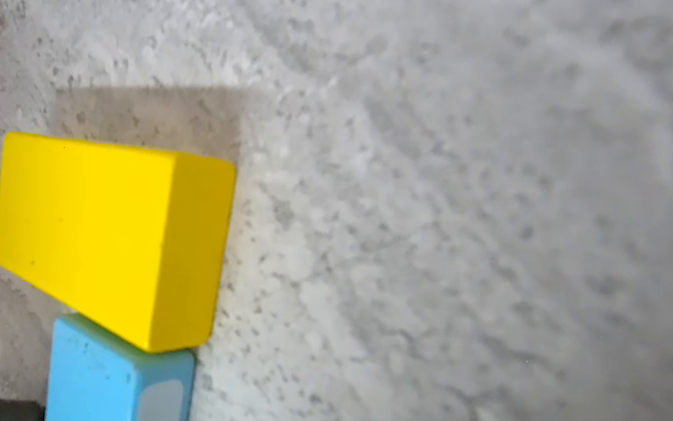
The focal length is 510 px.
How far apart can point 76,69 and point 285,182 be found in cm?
6.7

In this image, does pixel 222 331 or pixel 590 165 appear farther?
pixel 222 331

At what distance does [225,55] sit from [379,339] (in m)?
0.050

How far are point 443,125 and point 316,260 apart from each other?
0.023m

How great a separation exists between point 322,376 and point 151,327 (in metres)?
0.026

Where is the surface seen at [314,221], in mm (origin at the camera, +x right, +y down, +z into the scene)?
(-4, 2, 77)

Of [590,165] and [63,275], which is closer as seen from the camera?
[590,165]

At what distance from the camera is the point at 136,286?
0.243 feet

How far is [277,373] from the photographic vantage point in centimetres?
7.9

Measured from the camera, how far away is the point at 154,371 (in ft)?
0.248

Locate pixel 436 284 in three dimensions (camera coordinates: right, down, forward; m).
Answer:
(0.011, 0.009, 0.069)

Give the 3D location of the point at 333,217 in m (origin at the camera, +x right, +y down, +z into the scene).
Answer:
(-0.001, 0.001, 0.076)

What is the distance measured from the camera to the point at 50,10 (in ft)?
0.395

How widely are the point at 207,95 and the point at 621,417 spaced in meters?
0.069

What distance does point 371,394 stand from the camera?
72mm

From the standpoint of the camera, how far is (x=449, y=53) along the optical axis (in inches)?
2.76

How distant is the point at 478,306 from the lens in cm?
6.6

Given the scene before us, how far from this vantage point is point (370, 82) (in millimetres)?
75

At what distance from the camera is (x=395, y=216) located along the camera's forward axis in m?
0.072

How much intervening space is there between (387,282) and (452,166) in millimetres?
15
